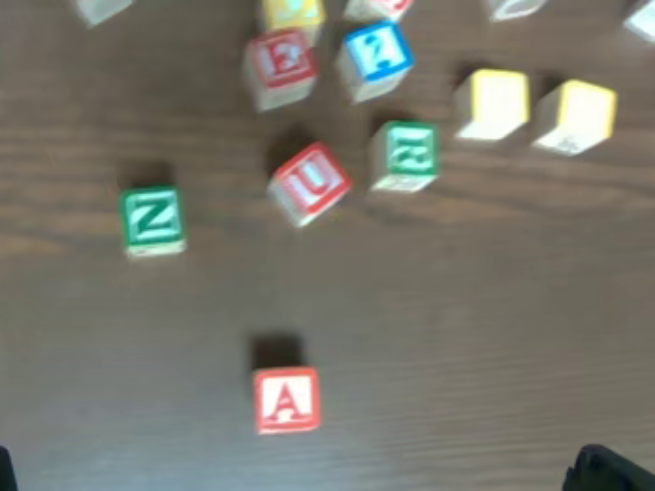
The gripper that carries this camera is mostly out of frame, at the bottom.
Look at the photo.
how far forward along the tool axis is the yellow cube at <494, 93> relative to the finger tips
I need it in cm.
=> 27.8 cm.
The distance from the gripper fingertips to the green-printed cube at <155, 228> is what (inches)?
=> 8.9 in.
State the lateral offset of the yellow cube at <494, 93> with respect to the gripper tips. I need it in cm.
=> Right by 11.5 cm.
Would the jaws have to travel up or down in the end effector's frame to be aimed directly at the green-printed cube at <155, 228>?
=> Down.
